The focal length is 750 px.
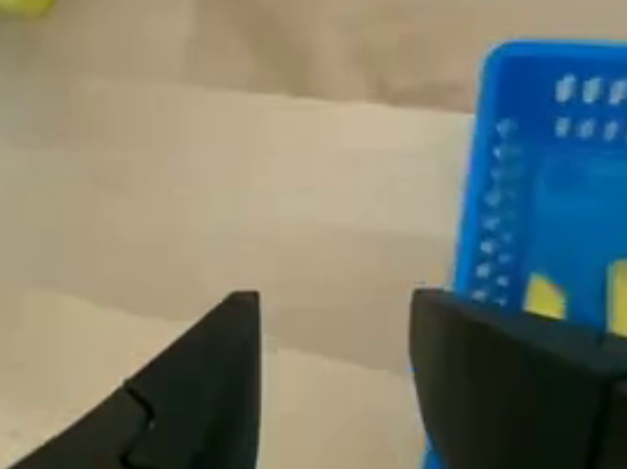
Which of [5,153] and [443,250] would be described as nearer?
[443,250]

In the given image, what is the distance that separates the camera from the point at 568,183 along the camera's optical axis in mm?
246

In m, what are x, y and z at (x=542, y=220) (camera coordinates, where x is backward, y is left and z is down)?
(-0.246, -0.073, -0.005)

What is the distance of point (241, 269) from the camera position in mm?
277

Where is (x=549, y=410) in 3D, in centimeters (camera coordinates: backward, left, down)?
(-7.2, -2.2, 1.6)

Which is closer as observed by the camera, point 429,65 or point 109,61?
point 429,65

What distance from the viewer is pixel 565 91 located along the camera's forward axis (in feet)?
0.702

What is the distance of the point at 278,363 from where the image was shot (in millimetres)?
268

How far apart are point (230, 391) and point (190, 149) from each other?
0.225m

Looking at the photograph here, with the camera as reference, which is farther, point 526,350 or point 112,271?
point 112,271

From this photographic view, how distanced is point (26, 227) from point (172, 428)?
0.266 m

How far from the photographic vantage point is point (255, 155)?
0.282m

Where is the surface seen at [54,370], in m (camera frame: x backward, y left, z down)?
(-0.294, 0.103, 0.054)

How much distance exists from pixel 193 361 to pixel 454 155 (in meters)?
0.194

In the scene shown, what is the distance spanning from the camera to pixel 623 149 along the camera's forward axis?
0.240 m

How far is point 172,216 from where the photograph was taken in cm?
28.9

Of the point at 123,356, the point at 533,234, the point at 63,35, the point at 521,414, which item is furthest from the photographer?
the point at 63,35

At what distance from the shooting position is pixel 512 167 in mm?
229

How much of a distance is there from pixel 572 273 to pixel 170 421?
199 mm

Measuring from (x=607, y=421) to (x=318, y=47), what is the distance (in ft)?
0.769

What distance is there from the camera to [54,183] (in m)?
0.307

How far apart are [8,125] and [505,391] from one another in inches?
11.43

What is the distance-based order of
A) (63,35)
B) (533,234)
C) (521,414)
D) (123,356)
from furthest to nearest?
1. (63,35)
2. (123,356)
3. (533,234)
4. (521,414)
